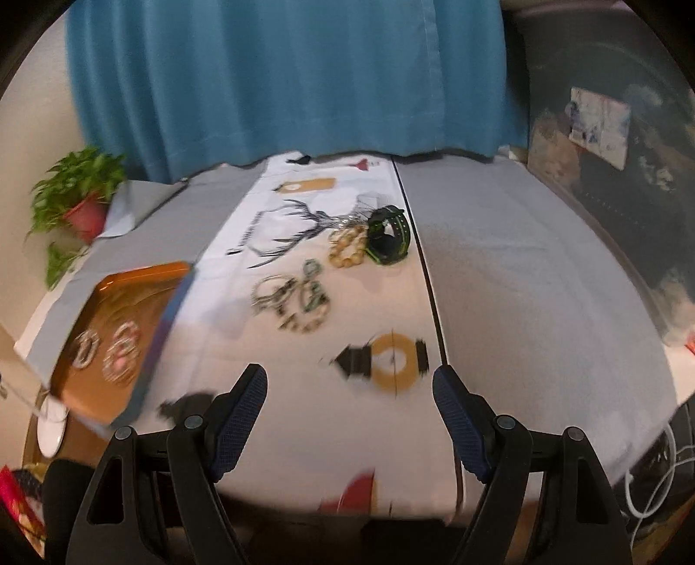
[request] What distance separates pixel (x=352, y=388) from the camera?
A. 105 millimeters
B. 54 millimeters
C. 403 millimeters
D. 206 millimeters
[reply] D
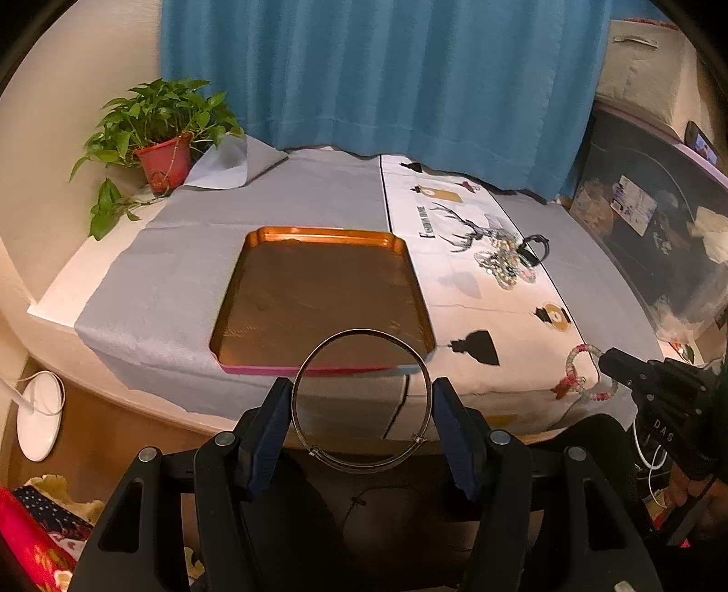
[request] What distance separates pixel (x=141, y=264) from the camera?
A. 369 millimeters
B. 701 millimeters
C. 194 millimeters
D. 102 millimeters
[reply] A
